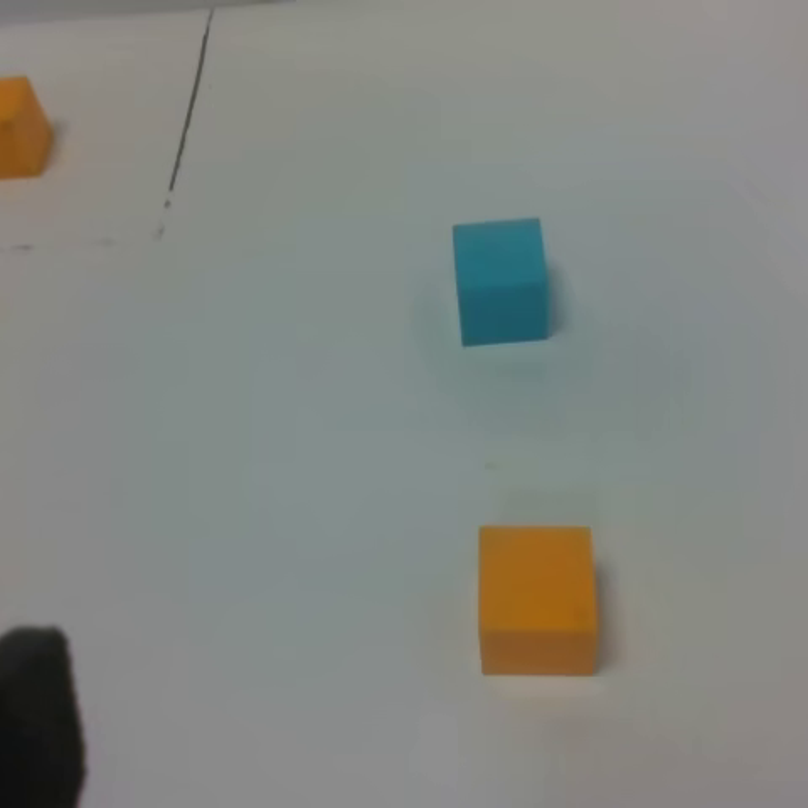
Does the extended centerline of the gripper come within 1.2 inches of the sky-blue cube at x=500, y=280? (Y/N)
N

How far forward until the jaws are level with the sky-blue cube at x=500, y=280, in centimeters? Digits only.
32.9

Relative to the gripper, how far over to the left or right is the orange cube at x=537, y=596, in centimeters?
4.7 right

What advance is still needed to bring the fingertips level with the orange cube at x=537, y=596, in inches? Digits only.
7.6

